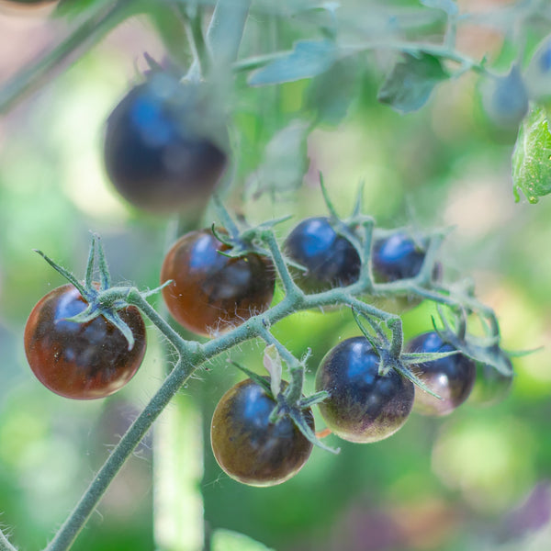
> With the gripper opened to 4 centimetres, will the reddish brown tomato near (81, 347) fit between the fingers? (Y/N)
Y
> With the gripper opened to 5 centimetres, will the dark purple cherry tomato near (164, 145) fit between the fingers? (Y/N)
Y
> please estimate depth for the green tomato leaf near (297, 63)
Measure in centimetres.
25 centimetres
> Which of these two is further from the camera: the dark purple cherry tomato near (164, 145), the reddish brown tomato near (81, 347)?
the dark purple cherry tomato
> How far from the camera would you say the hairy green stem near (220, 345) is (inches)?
8 inches
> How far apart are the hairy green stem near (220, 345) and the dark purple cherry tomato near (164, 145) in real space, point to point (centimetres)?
7 centimetres
